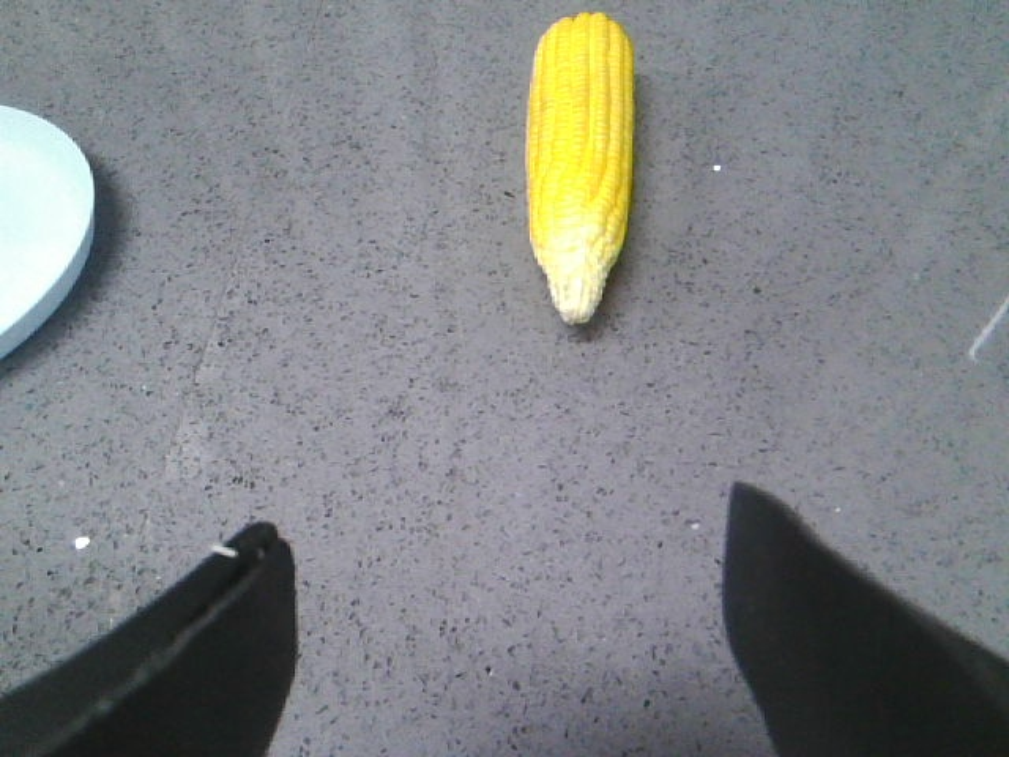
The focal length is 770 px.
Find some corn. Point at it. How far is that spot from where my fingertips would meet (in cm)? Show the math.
Where the fingertips would meet: pixel (519, 573), depth ≈ 11.7 cm
Corn: pixel (579, 130), depth ≈ 34.3 cm
Forward = object depth − fingertip depth = 34.3 − 11.7 = 22.6 cm
Right of the fingertips ≈ 3.2 cm
Down from the fingertips ≈ -13.3 cm
Total distance = √(forward² + right² + down²) = √(22.6² + 3.2² + (-13.3)²) = 26.4 cm
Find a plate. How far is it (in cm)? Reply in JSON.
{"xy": [48, 185], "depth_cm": 37.0}
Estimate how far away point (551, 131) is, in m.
0.347
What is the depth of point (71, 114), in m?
0.414
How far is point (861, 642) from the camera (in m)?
0.079
